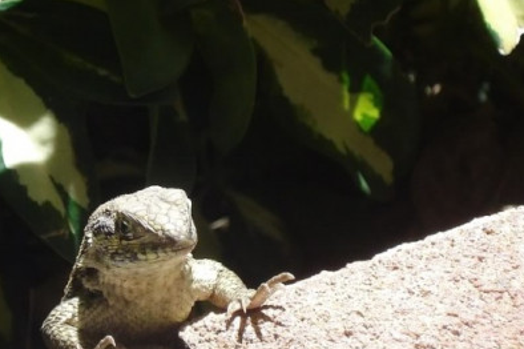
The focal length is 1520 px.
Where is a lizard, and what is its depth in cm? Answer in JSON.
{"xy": [140, 280], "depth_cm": 37.6}
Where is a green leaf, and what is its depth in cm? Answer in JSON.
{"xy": [24, 147], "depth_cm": 39.8}
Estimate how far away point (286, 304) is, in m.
0.368
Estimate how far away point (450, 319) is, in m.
0.354
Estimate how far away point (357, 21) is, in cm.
40.7
